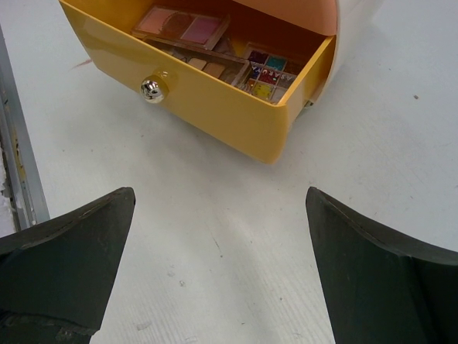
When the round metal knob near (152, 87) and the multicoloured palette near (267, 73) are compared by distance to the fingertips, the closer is the round metal knob.
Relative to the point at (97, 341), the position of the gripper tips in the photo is higher.
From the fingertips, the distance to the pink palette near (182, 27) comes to 22.1 cm.
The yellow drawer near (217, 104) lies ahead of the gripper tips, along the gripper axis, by 9.6 cm.
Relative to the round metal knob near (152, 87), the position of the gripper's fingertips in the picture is lower.
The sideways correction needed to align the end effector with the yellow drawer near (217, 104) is 0.6 cm to the left.
